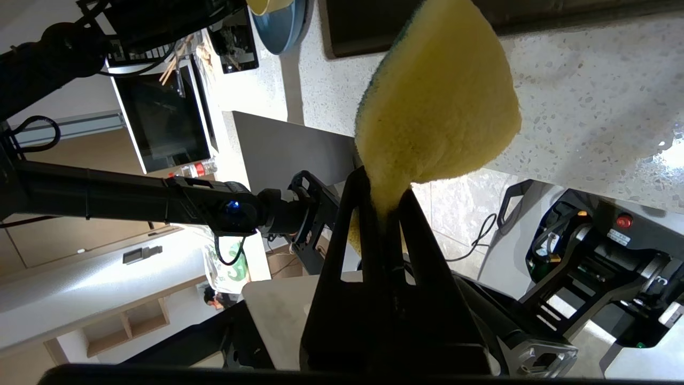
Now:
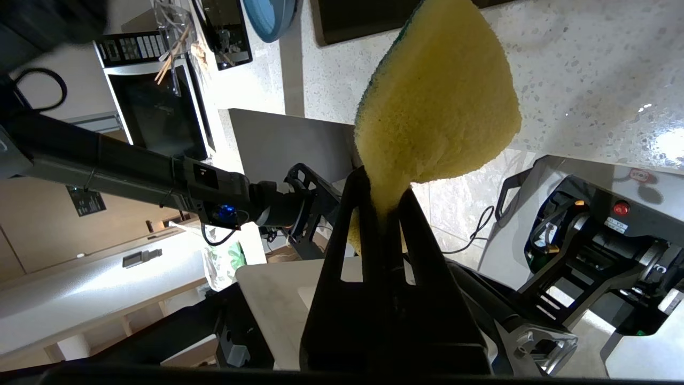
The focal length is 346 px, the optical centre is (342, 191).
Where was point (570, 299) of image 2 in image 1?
[572, 309]
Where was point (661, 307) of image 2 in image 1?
[662, 319]
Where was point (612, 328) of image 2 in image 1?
[612, 338]
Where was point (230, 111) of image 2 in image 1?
[233, 113]
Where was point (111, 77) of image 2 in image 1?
[116, 78]
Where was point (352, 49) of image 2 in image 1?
[362, 65]
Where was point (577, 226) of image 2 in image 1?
[579, 237]
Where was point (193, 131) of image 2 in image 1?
[196, 128]
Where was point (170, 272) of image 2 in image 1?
[170, 269]
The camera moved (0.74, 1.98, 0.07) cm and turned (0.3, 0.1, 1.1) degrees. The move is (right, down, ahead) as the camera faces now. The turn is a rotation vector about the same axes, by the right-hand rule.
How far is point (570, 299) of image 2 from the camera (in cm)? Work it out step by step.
Match in image 1: (572, 309)
Lens distortion: small
Corrected for the turn = (572, 309) rotated by (-0.3, -0.1, -1.1) degrees = (574, 306)
Parallax in y = 306 − 299 = 7 px, too small to triangulate
Depth ≈ 84.0 cm
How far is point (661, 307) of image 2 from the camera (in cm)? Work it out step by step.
Match in image 1: (662, 319)
Lens distortion: small
Corrected for the turn = (662, 319) rotated by (-0.3, -0.1, -1.1) degrees = (664, 315)
Parallax in y = 315 − 307 = 8 px, too small to triangulate
Depth ≈ 79.4 cm
